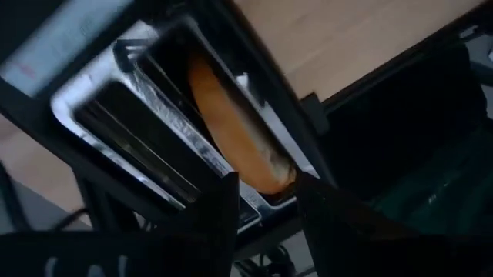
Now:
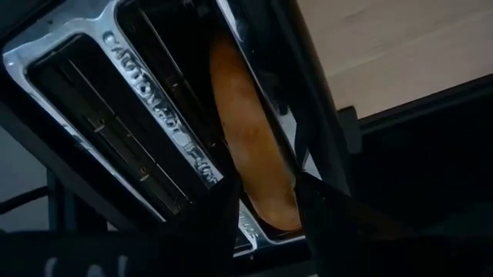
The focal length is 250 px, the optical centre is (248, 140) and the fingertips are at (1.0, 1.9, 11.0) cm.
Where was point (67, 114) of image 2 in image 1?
[102, 139]
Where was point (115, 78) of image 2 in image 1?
[137, 105]
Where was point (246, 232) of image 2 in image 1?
[252, 203]
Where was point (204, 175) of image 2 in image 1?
[216, 167]
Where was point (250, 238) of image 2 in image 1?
[256, 208]
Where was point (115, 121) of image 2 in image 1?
[135, 139]
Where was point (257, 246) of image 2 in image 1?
[262, 214]
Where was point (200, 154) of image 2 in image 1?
[209, 150]
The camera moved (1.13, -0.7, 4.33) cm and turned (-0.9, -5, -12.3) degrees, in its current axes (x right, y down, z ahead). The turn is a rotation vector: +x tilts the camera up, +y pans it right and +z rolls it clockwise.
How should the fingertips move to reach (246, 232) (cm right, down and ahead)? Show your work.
Same point in image 1: (252, 203)
Lens distortion: small
With the camera's turn undone = (252, 203) rotated by (0.9, 5, 12.3) degrees = (261, 201)
Shift in y = 201 - 232 = -31 px
Pixels from centre = 201 - 140 = 61 px
Depth = (focal length * move down - pixels from centre * move ahead) / shift = (250 * (-0.7) - 61 * 4.33) / (-31) = (-175 - 264.13) / (-31) = -439.13 / (-31) = 14.2 cm
Right of the camera = (x - centre x) * depth / focal length = (246 - 248) * 14.2 / 250 = -0.1 cm
Down from the camera = (y - centre y) * depth / focal length = (232 - 140) * 14.2 / 250 = 5.2 cm
From the fingertips = (right, down, depth) - fingertips = (-0.1, 5.2, 14.2) - (1.0, 1.9, 11.0) = (-1.1, 3.3, 3.2) cm
Would closing now pinch that exact spot? no
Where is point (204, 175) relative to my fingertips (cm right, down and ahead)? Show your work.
Same point in image 1: (216, 167)
Lens distortion: small
With the camera's turn undone = (216, 167) rotated by (0.9, 5, 12.3) degrees = (233, 158)
Shift in x = 233 - 204 = 29 px
Pixels from centre = 233 - 248 = -15 px
Depth = (focal length * move right - pixels from centre * move ahead) / shift = (250 * 1.13 - (-15) * 4.33) / 29 = (282.5 - (-64.95)) / 29 = 347.45 / 29 = 12.0 cm
Right of the camera = (x - centre x) * depth / focal length = (204 - 248) * 12.0 / 250 = -2.1 cm
Down from the camera = (y - centre y) * depth / focal length = (175 - 140) * 12.0 / 250 = 1.7 cm
From the fingertips = (right, down, depth) - fingertips = (-2.1, 1.7, 12.0) - (1.0, 1.9, 11.0) = (-3.1, -0.2, 1.0) cm
Would closing now pinch that exact spot? maybe
